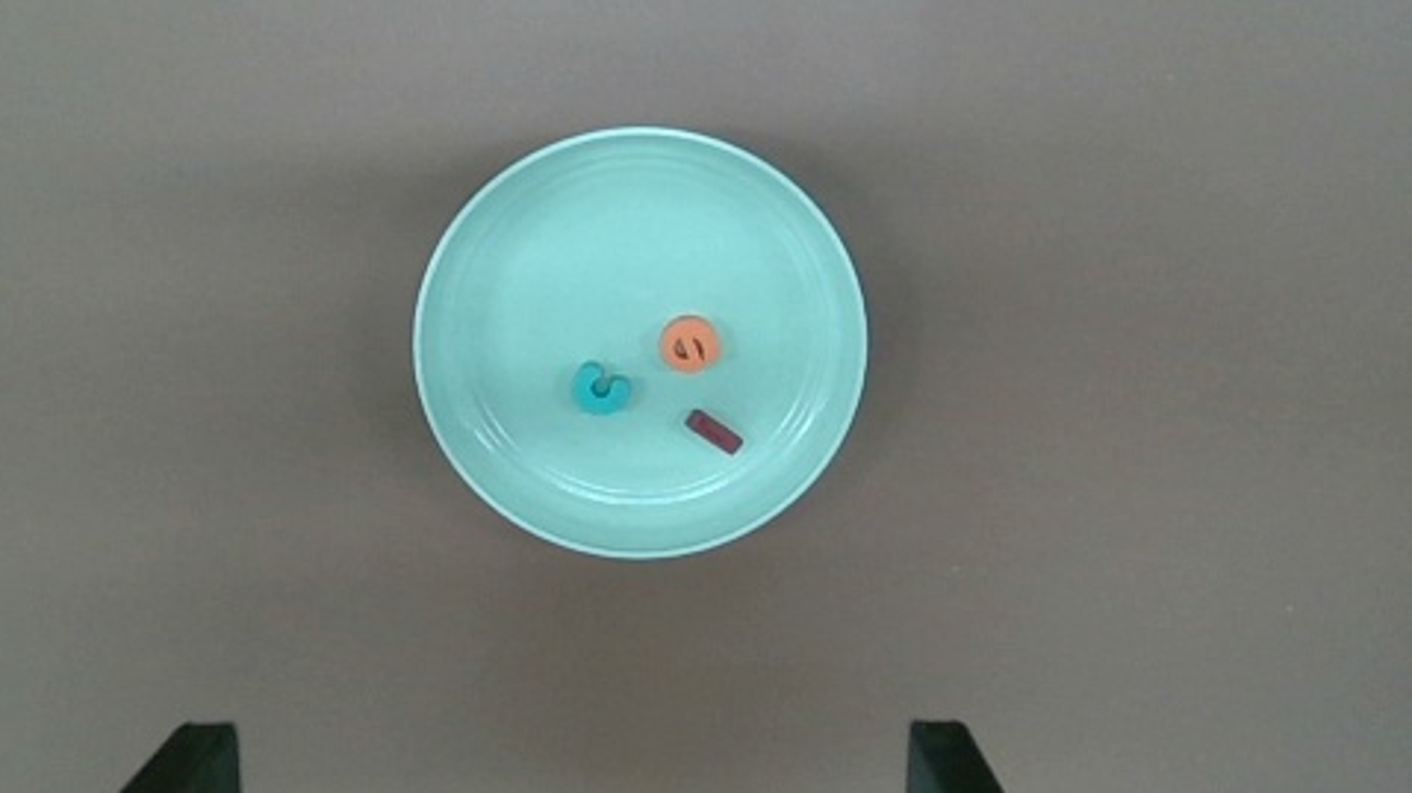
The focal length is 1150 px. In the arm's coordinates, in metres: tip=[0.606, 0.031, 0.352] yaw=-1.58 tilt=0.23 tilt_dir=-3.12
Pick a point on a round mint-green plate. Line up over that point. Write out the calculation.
Round mint-green plate: at (602, 237)
Going straight down, the gripper lands at: (617, 209)
Offset right in the image ≈ -0.007 m
Offset up in the image ≈ -0.012 m
Image right, in the arm's axes = (cos(yaw), sin(yaw)) = (cos(-1.58), sin(-1.58)) = (-0.009, -1.000)
Image up, in the arm's axes = (-sin(yaw), cos(yaw)) = (1.000, -0.009)
Move = offset right * image right + offset up * image up = -0.007 * (-0.009, -1.000) + (-0.012) * (1.000, -0.009) = (-0.012, 0.007) m
Target = tip + move = (0.606, 0.031) + (-0.012, 0.007) = (0.594, 0.038) m
Length of the move = sqrt((-0.012)^2 + 0.007^2) = 0.014 m
Lined up to begin with (within 0.02 m)? 0.014 < 0.02, so yes
